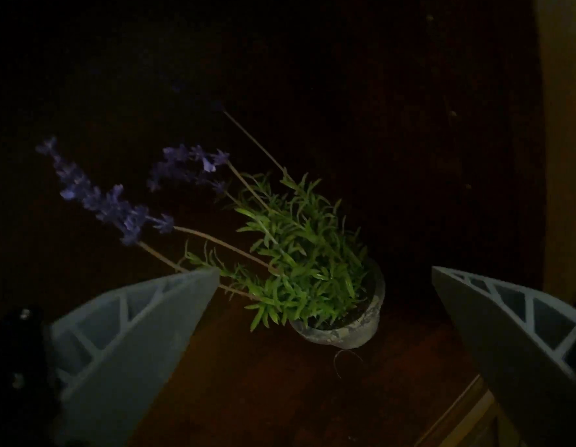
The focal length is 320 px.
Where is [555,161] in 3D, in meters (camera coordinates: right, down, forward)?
(0.140, -0.030, 0.140)

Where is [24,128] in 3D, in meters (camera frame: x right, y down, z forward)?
(-0.258, -0.086, 0.281)

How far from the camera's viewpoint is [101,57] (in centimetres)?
28.5

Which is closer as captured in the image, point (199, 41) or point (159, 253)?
point (199, 41)

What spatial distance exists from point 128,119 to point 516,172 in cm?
34.3

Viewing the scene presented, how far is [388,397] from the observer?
267 millimetres

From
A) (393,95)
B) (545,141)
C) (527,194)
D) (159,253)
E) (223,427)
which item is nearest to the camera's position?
(545,141)

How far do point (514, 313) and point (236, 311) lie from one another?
0.383m

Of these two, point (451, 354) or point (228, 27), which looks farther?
point (228, 27)

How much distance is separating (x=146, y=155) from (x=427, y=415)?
362 millimetres

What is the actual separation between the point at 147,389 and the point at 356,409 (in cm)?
24.7

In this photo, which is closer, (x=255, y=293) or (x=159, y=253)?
(x=255, y=293)

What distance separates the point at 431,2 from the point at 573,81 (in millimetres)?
84

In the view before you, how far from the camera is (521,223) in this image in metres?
0.179

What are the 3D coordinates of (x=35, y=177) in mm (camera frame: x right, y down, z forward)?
(-255, -41, 302)

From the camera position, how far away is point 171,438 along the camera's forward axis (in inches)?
13.16

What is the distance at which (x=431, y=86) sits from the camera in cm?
18.0

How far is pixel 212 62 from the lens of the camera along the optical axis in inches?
12.87

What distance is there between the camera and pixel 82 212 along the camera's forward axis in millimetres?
334

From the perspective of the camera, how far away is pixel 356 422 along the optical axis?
0.265 m

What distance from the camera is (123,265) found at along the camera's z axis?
14.81 inches

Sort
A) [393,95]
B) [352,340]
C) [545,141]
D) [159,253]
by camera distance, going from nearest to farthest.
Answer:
[545,141], [393,95], [352,340], [159,253]

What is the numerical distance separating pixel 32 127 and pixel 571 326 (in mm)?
402
